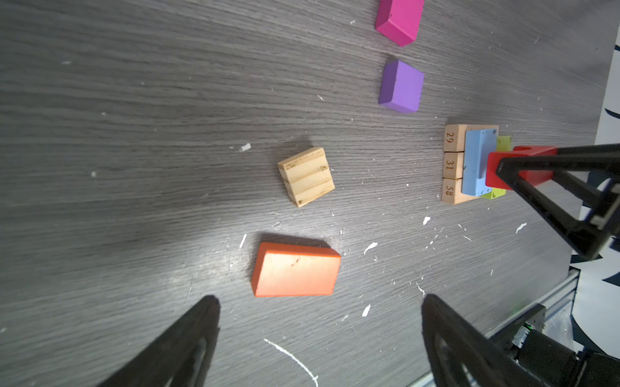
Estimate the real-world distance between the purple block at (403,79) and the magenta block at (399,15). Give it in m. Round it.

0.04 metres.

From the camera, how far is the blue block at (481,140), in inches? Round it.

8 inches.

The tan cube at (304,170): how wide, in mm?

32 millimetres.

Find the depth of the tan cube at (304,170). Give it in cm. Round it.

14 centimetres.

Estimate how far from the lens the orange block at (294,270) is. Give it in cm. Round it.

15 centimetres.

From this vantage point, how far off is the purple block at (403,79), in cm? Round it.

17 centimetres.

